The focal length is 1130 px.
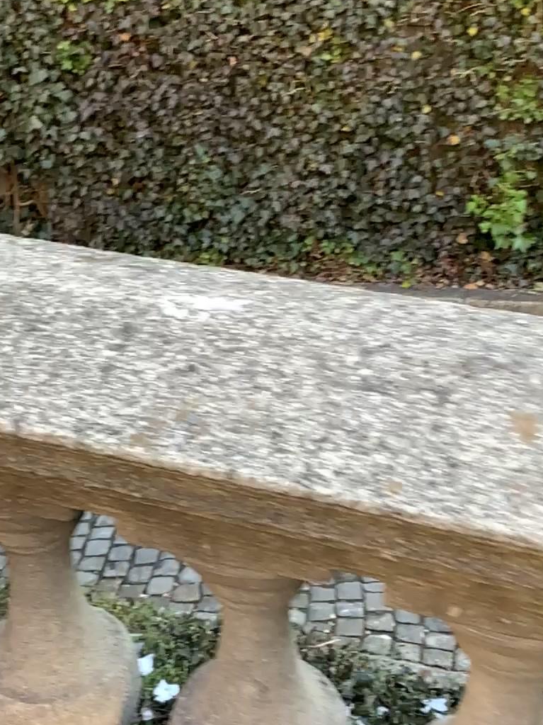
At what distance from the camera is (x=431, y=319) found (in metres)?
1.01

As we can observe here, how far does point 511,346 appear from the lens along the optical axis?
0.98 meters

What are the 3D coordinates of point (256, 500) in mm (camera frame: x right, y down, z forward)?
(-12, 105, 861)

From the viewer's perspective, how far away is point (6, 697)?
1.25 metres

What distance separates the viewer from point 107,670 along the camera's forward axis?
1.33 metres

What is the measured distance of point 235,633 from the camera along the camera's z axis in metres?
1.16

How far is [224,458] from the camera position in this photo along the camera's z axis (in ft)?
2.82

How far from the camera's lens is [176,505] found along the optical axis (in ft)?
3.02

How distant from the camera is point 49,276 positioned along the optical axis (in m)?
1.08

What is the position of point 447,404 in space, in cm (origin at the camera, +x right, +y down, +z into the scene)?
(14, 3, 90)

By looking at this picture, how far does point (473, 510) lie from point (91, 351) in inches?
14.1

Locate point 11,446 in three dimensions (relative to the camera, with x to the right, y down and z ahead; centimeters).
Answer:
(-22, 7, 92)

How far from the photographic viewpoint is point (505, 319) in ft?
3.35
